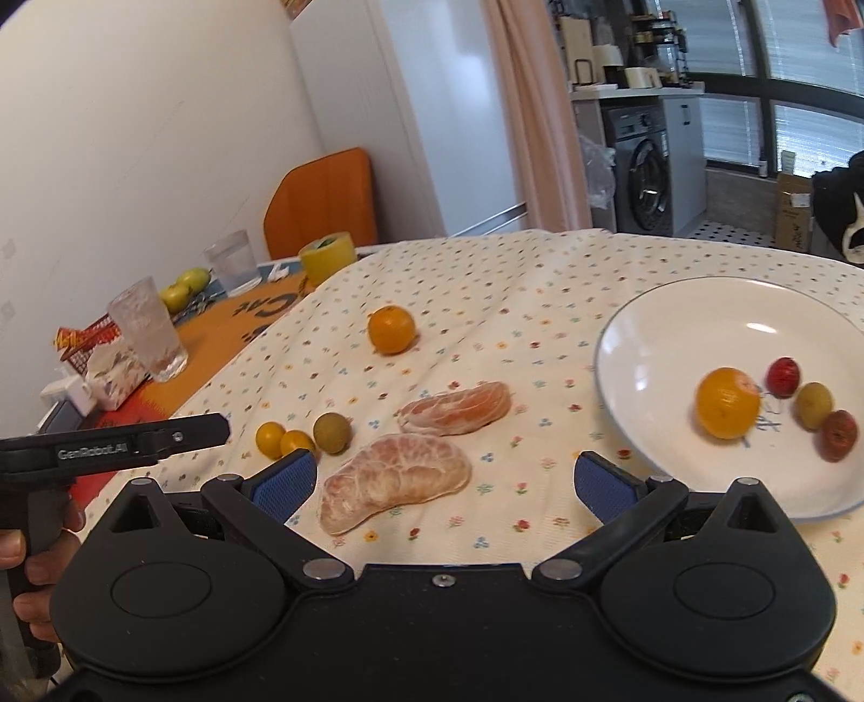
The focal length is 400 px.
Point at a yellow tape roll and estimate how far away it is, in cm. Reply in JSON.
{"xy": [325, 257], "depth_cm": 52.3}
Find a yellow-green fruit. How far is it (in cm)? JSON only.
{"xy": [331, 430], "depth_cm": 25.2}
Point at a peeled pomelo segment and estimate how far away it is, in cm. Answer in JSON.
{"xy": [466, 410], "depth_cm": 23.9}
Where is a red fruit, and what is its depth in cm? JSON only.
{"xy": [784, 373], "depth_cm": 17.8}
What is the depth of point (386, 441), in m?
0.23
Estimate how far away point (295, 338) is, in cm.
38.7
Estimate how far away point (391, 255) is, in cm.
53.8
